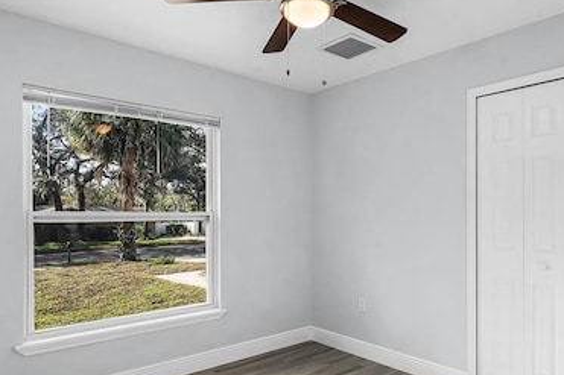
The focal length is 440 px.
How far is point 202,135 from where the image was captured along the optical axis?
384 cm

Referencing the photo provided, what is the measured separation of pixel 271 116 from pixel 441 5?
1.94 metres

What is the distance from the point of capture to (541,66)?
273 centimetres

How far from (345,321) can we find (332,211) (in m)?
1.04

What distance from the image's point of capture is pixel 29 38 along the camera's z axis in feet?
9.74

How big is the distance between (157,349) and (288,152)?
6.80 ft

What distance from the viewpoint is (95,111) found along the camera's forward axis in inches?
129

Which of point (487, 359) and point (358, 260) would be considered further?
point (358, 260)

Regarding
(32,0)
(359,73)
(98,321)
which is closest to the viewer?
(32,0)

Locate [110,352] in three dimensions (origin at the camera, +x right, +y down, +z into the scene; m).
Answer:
(-1.21, 1.18, 3.20)

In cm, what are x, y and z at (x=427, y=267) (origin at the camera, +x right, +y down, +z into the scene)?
(116, 64, 337)

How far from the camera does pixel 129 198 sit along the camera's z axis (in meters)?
3.43

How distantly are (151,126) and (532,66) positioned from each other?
2.78 m

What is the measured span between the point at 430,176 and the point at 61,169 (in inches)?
106

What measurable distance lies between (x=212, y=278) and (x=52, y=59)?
2.02 meters

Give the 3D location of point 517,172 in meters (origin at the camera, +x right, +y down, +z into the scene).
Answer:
(1.57, -0.10, 2.83)

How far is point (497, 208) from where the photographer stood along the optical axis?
2931 mm

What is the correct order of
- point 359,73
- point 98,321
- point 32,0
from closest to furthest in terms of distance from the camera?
1. point 32,0
2. point 98,321
3. point 359,73

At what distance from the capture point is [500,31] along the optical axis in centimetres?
292

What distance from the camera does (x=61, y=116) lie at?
3.17 m

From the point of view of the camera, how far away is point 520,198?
2.81 m

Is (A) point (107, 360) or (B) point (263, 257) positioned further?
(B) point (263, 257)

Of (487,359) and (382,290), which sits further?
(382,290)
